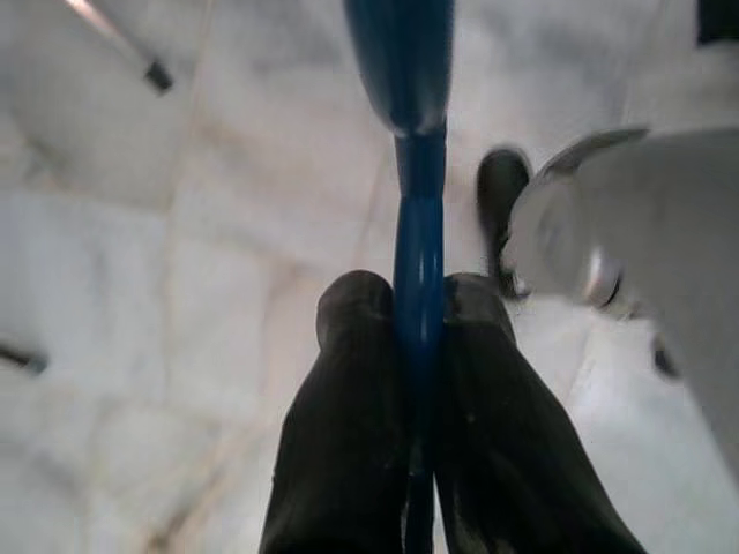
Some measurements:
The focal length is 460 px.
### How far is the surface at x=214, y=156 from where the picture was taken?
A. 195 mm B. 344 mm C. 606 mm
C

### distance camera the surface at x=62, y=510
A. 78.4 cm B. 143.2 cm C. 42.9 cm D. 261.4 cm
A

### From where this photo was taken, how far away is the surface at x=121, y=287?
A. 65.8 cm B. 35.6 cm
A

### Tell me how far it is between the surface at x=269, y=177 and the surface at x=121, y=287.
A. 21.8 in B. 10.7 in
B

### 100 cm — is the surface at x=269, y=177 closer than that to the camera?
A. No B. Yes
B

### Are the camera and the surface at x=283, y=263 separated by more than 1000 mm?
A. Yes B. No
B

